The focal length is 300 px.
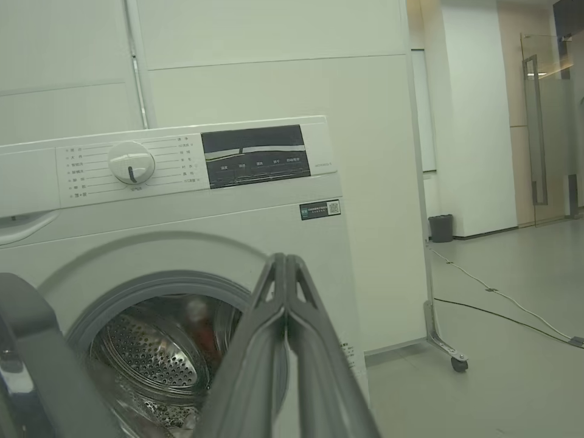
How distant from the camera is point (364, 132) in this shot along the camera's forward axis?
3.233ft

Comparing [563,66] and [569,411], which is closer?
[569,411]

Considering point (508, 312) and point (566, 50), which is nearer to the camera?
point (508, 312)

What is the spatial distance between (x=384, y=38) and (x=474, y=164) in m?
2.227

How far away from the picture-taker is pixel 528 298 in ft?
4.758

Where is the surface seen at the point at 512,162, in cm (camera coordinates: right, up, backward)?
(207.6, 53.3, -275.1)

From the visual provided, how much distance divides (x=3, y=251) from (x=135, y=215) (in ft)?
0.491

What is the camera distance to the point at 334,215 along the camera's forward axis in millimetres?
434

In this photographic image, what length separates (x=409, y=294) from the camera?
1.099 metres

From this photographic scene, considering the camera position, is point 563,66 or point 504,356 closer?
point 504,356

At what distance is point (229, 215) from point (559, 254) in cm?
251.0

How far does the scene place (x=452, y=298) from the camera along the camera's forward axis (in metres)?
1.598

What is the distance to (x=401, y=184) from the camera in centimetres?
104.5

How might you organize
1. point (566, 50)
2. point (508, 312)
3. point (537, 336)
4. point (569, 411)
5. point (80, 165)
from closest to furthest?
1. point (80, 165)
2. point (569, 411)
3. point (537, 336)
4. point (508, 312)
5. point (566, 50)

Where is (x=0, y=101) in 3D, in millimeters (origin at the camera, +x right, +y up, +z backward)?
(-733, 295, -705)

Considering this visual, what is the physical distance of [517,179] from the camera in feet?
9.125

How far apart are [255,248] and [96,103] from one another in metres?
0.680

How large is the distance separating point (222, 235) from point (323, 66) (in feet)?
2.475

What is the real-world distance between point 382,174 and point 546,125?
2.834m

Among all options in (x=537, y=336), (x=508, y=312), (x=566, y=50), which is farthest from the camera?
(x=566, y=50)

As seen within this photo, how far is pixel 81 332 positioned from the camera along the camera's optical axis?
372 millimetres

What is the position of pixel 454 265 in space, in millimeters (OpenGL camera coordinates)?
(1159, -334, -2118)

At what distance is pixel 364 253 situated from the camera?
1040 mm
